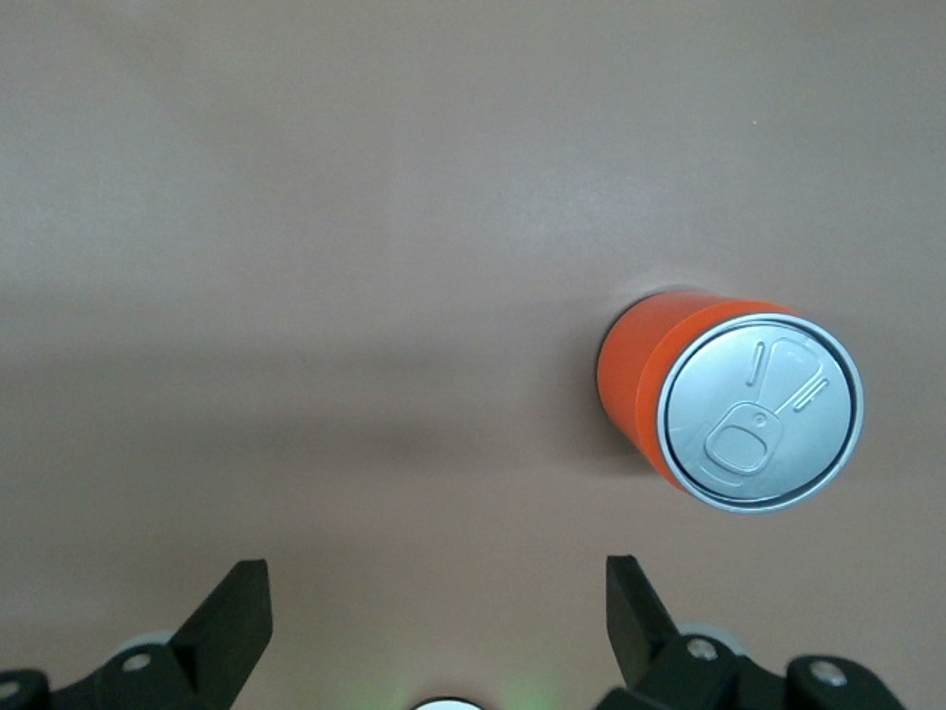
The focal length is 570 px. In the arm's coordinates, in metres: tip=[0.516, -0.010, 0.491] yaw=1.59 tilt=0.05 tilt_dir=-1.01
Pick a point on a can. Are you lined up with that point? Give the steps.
Can: at (736, 395)
Spot straight below the gripper: (481, 348)
Offset right in the picture ≈ 0.205 m
Offset up in the picture ≈ -0.014 m
Picture right, in the arm's axes = (cos(yaw), sin(yaw)) = (cos(1.59), sin(1.59)) = (-0.019, 1.000)
Picture up, in the arm's axes = (-sin(yaw), cos(yaw)) = (-1.000, -0.019)
Move = offset right × picture right + offset up × picture up = 0.205 × (-0.019, 1.000) + (-0.014) × (-1.000, -0.019) = (0.010, 0.205) m
Goal = tip + move = (0.516, -0.010) + (0.010, 0.205) = (0.526, 0.195) m
Length of the move = √(0.010² + 0.205²) = 0.205 m
Lined up (within 0.02 m)? 0.205 ≥ 0.02, so no
